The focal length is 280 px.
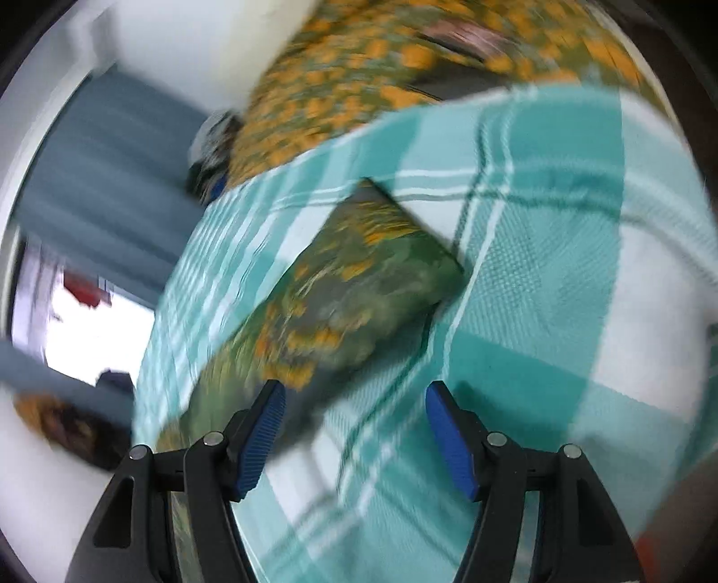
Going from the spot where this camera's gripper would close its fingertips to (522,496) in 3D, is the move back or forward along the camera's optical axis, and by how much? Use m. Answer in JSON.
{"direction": "back", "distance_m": 0.083}

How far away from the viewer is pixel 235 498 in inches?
2.30

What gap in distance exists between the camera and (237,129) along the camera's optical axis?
1.63 meters

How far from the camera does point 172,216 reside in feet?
5.50

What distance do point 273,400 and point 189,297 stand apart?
491mm

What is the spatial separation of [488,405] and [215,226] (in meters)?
0.64

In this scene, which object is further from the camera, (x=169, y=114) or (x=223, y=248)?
(x=169, y=114)

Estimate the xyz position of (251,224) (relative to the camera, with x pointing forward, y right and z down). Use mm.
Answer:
(350, -141, -119)

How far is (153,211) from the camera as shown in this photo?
1572mm

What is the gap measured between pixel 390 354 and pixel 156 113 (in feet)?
8.24

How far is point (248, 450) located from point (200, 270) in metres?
0.52

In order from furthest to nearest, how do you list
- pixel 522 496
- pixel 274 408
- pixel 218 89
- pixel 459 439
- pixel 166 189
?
pixel 166 189 > pixel 218 89 > pixel 274 408 > pixel 459 439 > pixel 522 496

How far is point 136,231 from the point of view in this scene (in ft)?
5.11

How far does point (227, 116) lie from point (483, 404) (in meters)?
2.27

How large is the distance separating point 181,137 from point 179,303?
77.90 inches

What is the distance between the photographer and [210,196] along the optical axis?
5.902 feet

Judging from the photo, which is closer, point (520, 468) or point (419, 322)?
point (520, 468)

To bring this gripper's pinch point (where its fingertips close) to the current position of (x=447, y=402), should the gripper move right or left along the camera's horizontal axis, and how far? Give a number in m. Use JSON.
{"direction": "right", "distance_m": 0.032}

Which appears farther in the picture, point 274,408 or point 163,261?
point 163,261

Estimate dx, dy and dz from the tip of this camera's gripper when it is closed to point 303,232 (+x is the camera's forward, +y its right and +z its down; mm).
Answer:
(100, -44, -103)

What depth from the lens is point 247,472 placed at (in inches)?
2.64

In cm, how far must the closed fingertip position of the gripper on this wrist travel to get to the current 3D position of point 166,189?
219.3

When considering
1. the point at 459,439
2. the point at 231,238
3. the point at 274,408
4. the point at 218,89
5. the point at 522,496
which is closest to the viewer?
the point at 522,496

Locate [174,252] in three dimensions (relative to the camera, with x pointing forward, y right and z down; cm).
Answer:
(180.5, -139.6, -45.5)

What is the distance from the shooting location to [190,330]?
38.4 centimetres

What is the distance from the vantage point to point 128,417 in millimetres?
1844

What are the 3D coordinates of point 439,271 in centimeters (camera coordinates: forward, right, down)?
(11.2, 3.6, -1.7)
